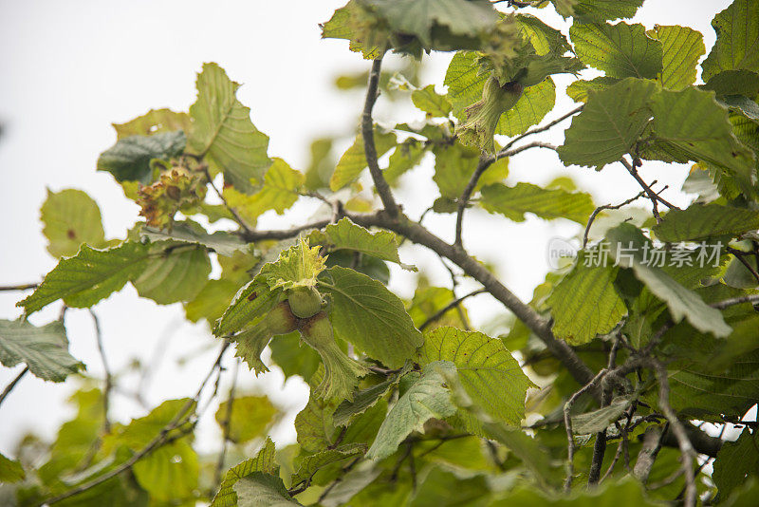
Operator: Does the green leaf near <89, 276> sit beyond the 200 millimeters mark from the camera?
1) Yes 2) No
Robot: 1
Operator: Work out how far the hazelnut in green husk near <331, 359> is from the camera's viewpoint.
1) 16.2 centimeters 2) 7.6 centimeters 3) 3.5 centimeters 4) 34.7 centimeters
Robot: 4
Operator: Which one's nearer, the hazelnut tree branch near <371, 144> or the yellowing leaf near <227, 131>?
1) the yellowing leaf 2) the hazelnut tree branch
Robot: 2
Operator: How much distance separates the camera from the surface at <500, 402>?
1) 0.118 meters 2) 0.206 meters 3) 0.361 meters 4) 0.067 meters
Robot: 3
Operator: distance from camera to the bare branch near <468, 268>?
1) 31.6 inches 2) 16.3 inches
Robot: 2
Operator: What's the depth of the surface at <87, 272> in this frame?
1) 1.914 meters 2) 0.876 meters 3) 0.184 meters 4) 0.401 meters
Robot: 4
